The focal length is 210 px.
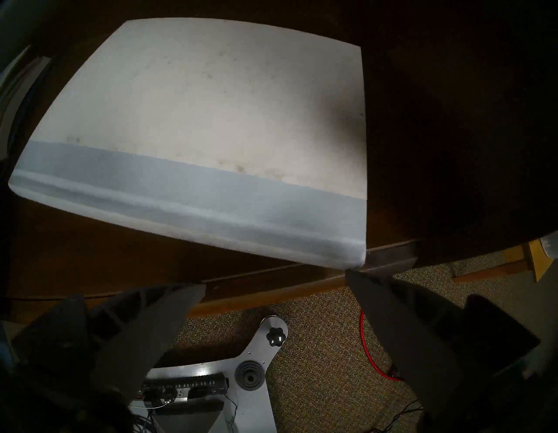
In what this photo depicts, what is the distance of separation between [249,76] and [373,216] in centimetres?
12.6

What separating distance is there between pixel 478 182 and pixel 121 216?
0.641 ft

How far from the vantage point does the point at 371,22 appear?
0.526 feet

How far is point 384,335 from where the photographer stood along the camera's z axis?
0.078 metres

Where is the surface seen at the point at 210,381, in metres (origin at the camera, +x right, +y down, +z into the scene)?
(-0.209, 0.537, 0.612)

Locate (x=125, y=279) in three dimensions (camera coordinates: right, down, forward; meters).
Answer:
(-0.084, 0.037, 0.110)

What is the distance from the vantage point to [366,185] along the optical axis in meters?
0.119

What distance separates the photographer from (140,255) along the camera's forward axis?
115 millimetres

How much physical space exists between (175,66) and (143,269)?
0.443ft

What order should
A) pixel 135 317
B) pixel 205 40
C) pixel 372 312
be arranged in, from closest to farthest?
pixel 135 317 → pixel 372 312 → pixel 205 40

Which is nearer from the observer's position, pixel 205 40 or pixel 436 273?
pixel 205 40

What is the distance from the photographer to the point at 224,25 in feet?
0.508

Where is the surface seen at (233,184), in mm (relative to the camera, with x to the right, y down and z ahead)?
(-22, -15, 108)

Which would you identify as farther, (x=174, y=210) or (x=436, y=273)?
(x=436, y=273)

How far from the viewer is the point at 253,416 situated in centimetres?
60.4

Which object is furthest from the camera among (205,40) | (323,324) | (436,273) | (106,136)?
(436,273)

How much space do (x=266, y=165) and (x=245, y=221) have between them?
0.110ft

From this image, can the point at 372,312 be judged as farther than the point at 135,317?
Yes

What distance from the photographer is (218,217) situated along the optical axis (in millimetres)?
101

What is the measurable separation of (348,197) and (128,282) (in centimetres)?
13.1

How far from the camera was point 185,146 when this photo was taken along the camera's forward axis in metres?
0.112

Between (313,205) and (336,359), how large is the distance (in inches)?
35.85

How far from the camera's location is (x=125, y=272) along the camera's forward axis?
0.111 meters
